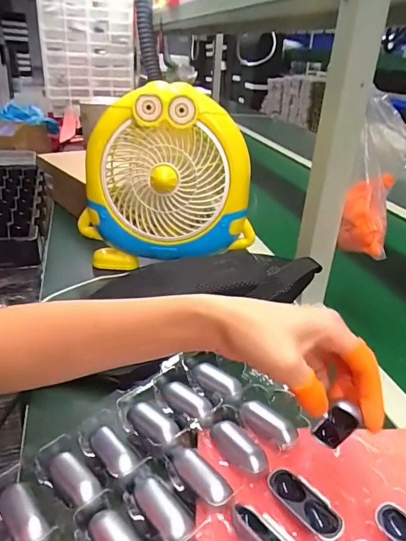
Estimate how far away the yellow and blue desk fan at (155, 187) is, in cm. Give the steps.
Edge pixels: (166, 81), (166, 260)
Physical size ≈ 26.7 cm
Size in pixels = 260 − 81 = 179 px
Focal length ≈ 420 px
Distance from the camera = focal length × physical size ÷ size in pixels = 420 × 26.7 ÷ 179 = 62.6 cm
